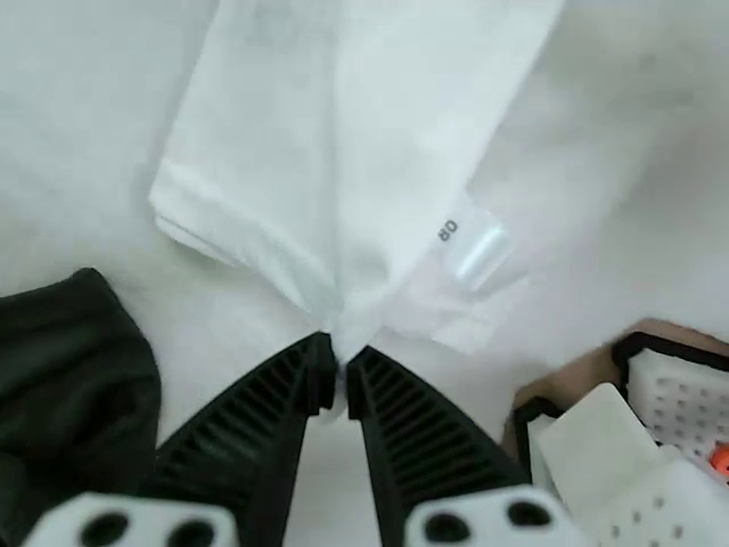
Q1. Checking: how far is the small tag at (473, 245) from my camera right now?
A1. 8.2 in

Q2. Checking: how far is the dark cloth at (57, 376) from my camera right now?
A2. 8.7 in

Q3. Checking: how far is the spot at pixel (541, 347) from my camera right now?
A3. 9.2 in

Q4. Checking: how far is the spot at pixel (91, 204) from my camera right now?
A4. 7.9 in

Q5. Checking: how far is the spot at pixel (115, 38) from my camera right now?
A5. 7.0 in

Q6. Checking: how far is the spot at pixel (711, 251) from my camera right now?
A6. 8.5 in

